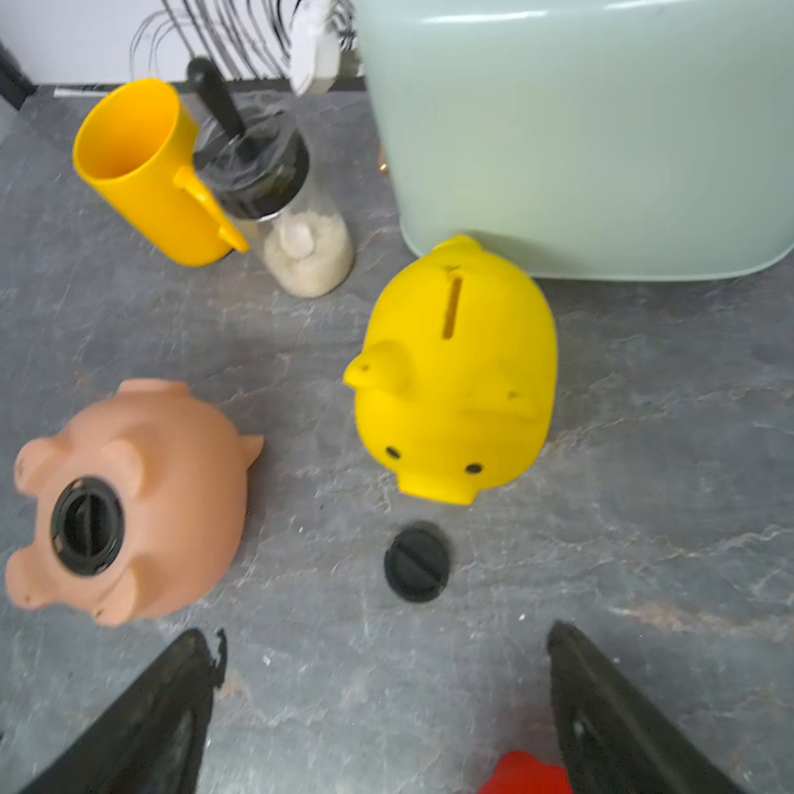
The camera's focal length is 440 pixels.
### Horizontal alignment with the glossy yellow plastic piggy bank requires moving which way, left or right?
right

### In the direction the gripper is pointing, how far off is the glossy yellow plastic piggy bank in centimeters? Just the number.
10.0

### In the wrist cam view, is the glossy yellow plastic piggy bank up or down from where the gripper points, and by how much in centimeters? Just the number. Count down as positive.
-1.5

